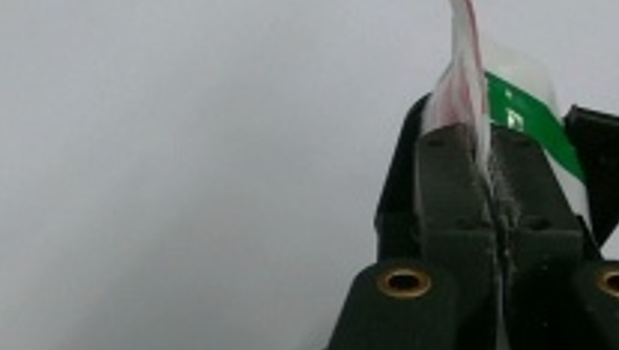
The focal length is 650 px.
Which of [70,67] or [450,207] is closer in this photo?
[450,207]

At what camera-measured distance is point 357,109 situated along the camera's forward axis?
0.35 m

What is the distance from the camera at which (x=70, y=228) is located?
0.31 meters

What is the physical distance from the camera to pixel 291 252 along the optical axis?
31.4 cm

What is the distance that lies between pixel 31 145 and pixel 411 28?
0.688ft

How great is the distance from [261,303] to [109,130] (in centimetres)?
11.6

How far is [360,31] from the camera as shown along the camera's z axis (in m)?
0.38

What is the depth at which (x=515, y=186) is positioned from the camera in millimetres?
90

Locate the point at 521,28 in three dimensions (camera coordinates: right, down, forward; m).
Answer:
(0.132, -0.091, 0.386)

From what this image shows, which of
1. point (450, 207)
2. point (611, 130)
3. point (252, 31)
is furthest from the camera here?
point (252, 31)

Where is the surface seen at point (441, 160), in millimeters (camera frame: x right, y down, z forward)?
(22, -2, 105)

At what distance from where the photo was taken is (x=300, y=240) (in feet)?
1.04

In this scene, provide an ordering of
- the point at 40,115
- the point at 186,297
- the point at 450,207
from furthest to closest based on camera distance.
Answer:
1. the point at 40,115
2. the point at 186,297
3. the point at 450,207

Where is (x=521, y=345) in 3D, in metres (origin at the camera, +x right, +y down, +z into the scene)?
(0.027, 0.022, 0.081)

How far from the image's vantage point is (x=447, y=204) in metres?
0.09

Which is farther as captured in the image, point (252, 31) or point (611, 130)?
point (252, 31)

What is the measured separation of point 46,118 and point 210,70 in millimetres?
82

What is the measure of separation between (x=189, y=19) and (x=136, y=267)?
14.4 cm

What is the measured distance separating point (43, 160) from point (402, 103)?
18.0 centimetres

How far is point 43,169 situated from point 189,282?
0.09 metres

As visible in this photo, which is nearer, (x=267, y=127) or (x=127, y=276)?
(x=127, y=276)

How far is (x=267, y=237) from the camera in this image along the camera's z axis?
1.039ft

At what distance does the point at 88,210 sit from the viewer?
0.32 metres
